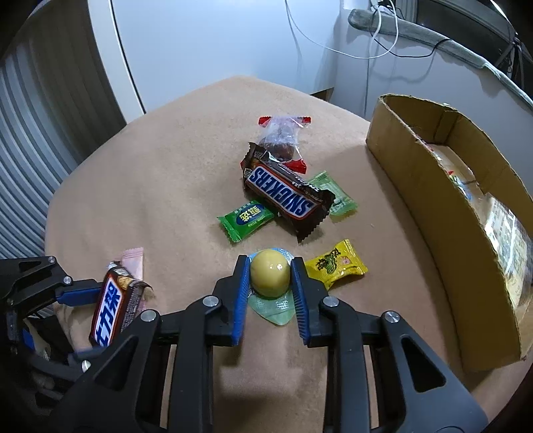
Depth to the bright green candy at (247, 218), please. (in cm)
It's about 15.1 cm away.
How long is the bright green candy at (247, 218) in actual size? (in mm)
My estimate is 33 mm.
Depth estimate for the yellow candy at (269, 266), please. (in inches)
That's 4.5 in.
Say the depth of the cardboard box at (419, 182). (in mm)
Close to 125 mm.
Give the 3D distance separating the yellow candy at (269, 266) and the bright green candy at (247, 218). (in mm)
That's roughly 47 mm.
